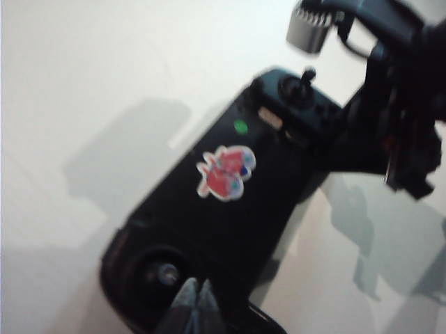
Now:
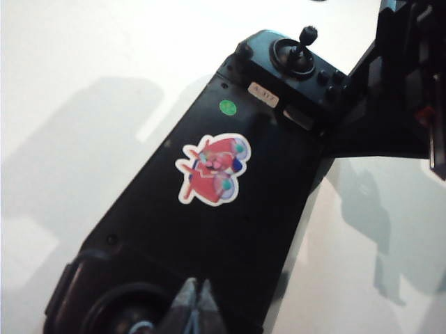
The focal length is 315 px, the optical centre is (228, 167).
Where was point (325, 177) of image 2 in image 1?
[319, 188]
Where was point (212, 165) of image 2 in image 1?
[224, 169]
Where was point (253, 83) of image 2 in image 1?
[261, 107]
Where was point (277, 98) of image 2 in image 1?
[281, 122]
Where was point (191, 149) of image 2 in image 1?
[209, 155]
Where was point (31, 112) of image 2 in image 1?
[93, 121]
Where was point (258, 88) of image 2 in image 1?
[266, 114]
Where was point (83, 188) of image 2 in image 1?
[127, 180]
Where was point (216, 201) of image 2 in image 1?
[225, 197]
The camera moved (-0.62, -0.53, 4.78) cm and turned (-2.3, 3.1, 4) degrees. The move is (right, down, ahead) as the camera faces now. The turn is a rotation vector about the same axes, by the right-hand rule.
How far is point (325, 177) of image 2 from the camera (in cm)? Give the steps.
Same point in image 1: (319, 188)
Lens distortion: small
Without the rotation = (319, 188) rotated by (2.3, -3.1, -4) degrees = (301, 169)
Parallax in x = 301 - 325 = -24 px
Pixels from centre = 301 - 228 = 73 px
Depth = (focal length · move right - pixels from centre · move ahead) / parallax = (315 · (-0.62) - 73 · 4.78) / (-24) = (-195.3 - 348.94) / (-24) = -544.24 / (-24) = 22.7 cm
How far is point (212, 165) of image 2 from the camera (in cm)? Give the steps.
Same point in image 1: (224, 169)
Lens distortion: small
Without the rotation = (224, 169) rotated by (2.3, -3.1, -4) degrees = (207, 157)
Parallax in y = 157 - 165 = -8 px, too small to triangulate
Depth ≈ 15.5 cm
